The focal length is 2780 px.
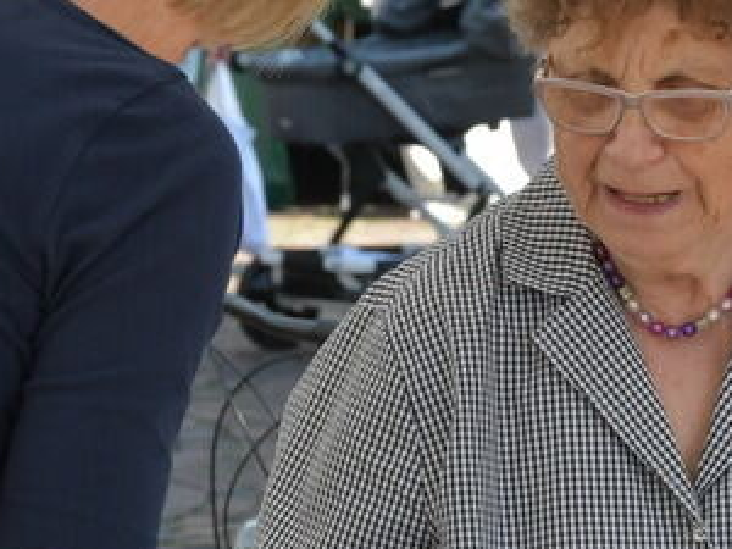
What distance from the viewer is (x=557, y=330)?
2667 millimetres

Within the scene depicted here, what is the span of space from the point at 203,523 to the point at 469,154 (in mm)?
3415

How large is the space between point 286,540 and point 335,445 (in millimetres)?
103

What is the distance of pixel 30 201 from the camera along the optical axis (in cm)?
184

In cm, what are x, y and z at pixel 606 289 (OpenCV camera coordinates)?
(23, 1, 271)

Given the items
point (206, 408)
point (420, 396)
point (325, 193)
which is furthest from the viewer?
point (325, 193)

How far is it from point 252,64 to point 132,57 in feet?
25.8

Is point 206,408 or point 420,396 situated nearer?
point 420,396

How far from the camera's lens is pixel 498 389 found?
8.66 feet

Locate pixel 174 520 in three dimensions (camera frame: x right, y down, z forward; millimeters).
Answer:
(-499, 642, 7282)

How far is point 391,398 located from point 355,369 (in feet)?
0.25

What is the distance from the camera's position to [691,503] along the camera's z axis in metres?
2.59

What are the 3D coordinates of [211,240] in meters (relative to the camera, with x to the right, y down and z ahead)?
(-0.10, -0.02, 1.87)

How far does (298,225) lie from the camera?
11.7 m

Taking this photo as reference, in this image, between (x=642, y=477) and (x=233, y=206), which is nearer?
(x=233, y=206)

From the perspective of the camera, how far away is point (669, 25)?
2.71 metres

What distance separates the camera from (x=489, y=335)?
2.66m

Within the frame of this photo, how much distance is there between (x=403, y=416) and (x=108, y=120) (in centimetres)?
81

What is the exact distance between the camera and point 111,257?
184cm

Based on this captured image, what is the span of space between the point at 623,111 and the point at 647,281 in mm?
174

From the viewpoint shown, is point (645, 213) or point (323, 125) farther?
point (323, 125)

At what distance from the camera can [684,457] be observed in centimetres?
265

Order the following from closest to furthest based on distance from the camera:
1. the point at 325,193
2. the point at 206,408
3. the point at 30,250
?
1. the point at 30,250
2. the point at 206,408
3. the point at 325,193
